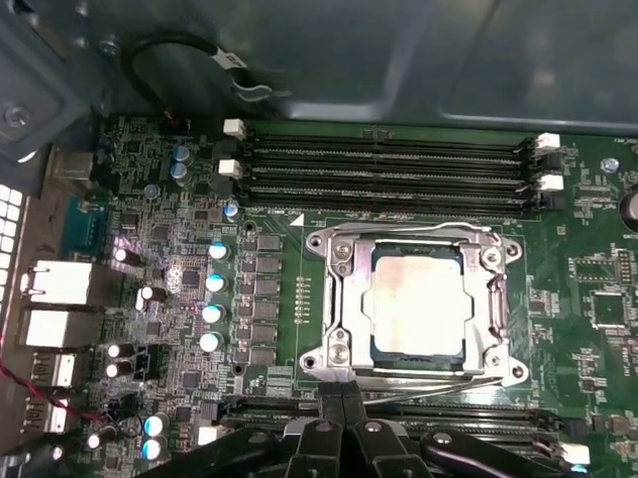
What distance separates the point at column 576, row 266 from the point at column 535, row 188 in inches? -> 1.7
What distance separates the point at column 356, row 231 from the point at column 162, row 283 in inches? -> 3.7
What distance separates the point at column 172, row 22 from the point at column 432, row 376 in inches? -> 7.0
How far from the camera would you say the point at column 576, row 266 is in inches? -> 7.5
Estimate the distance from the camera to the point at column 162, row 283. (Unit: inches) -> 7.3
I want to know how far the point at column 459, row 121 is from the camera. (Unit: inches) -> 7.9
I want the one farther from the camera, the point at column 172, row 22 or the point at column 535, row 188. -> point at column 535, row 188
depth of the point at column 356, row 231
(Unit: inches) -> 7.4
